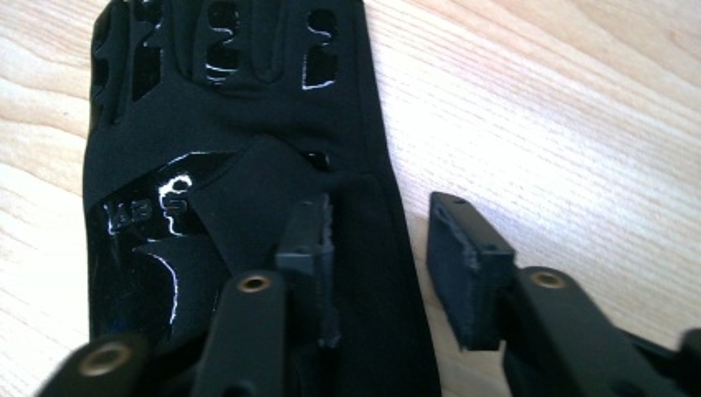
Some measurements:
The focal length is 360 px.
(1) Which is closer to where the photo was taken from, the spot at x=657, y=359 or the spot at x=488, y=68? Reply in plain English.
Solution: The nearer one is the spot at x=657, y=359.
(2) Find out if the spot at x=577, y=167 is farther than 7.5 centimetres from the camera
Solution: Yes.
(3) i need the depth for the spot at x=22, y=86
Reply in plain English.
Solution: Roughly 13.9 centimetres from the viewpoint.
(4) From where this photo was taken, how far away is the spot at x=189, y=88? Reply in plain English.
Solution: Somewhere near 11.6 centimetres.
(5) I want to know how far the spot at x=519, y=204 is from the camera. Reply in plain English.
Solution: Looks like 11.5 centimetres.
(6) Where along the depth axis is the spot at x=648, y=199, counting from the camera? Reply in plain English.
Solution: Looks like 11.3 centimetres.
